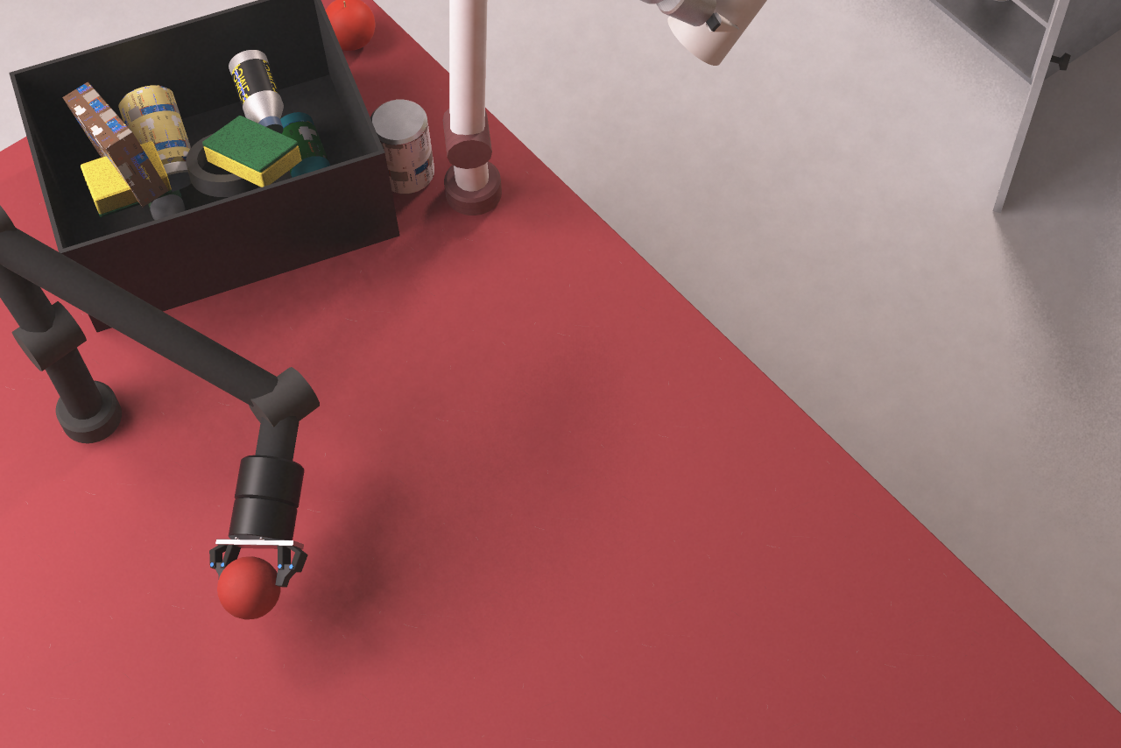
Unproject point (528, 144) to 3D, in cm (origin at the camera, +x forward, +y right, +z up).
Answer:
(306.7, -5.8, 41.5)

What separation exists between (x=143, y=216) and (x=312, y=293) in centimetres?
26.1

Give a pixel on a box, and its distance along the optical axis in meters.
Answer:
(116, 143), 2.009 meters

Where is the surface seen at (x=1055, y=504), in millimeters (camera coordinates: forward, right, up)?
(2664, 776, -205)

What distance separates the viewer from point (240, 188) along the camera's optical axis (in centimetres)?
209.9

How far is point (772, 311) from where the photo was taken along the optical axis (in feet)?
9.402

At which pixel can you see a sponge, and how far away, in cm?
(252, 151), 207.1 cm

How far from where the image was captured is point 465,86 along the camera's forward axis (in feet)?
6.607

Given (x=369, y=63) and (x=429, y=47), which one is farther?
(x=429, y=47)

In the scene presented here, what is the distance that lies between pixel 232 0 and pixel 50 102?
1139mm

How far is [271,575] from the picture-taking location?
182.8 centimetres

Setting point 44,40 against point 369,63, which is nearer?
point 369,63

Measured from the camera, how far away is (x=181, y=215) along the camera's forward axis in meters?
2.009

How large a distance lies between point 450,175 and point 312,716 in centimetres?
72.9

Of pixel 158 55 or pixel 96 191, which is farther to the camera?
pixel 158 55

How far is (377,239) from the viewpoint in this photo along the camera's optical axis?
218.4cm

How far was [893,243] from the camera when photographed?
293.2 cm

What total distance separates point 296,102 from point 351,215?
0.274m

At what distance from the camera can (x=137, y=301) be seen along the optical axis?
1851mm
